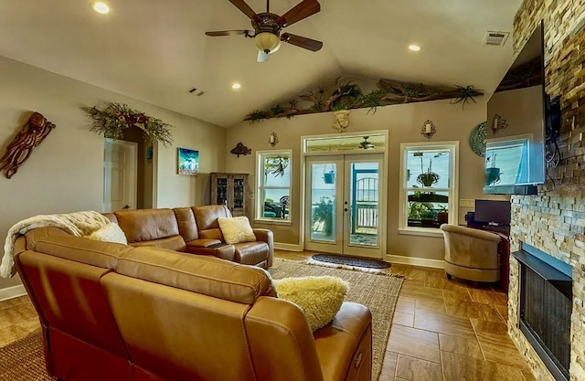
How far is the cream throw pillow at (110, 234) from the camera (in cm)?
273.0
